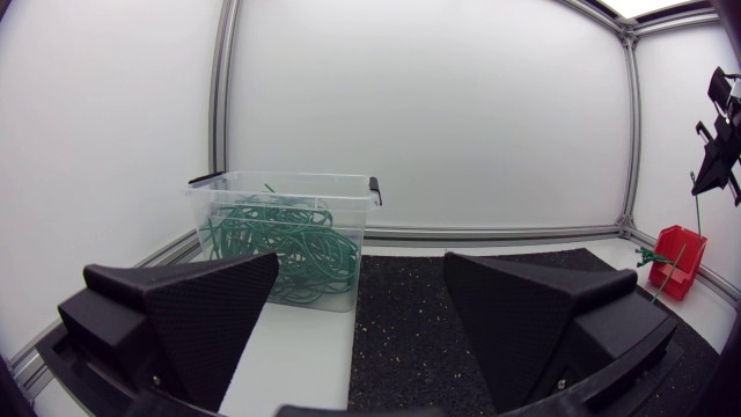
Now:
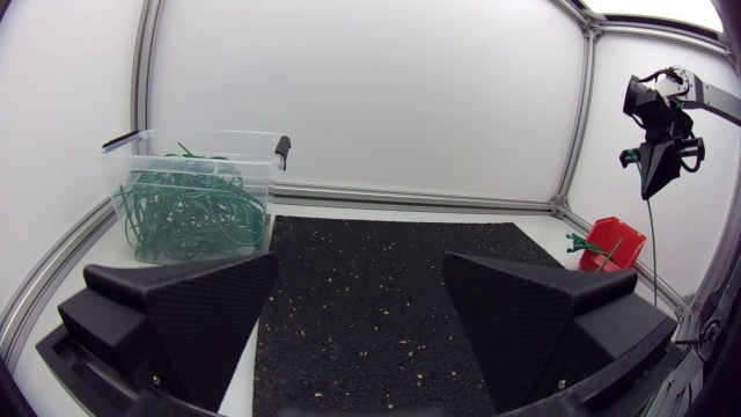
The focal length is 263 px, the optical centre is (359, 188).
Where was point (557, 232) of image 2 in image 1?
[626, 252]
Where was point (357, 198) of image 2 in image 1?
[437, 237]
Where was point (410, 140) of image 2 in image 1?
[483, 177]
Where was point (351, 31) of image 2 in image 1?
[417, 76]
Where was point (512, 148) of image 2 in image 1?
[577, 174]
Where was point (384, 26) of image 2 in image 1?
[447, 68]
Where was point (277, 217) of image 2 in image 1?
[363, 256]
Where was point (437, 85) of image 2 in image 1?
[502, 120]
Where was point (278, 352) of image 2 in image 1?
[373, 378]
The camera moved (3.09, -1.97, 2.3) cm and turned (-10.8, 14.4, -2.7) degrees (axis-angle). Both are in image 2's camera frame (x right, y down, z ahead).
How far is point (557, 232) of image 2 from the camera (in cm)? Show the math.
Match in image 1: (626, 252)
Lens distortion: too large to triangulate
Depth by eye ≈ 65.2 cm
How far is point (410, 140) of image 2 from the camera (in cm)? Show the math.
Match in image 1: (483, 177)
Lens distortion: too large to triangulate
Depth by eye ≈ 63.6 cm
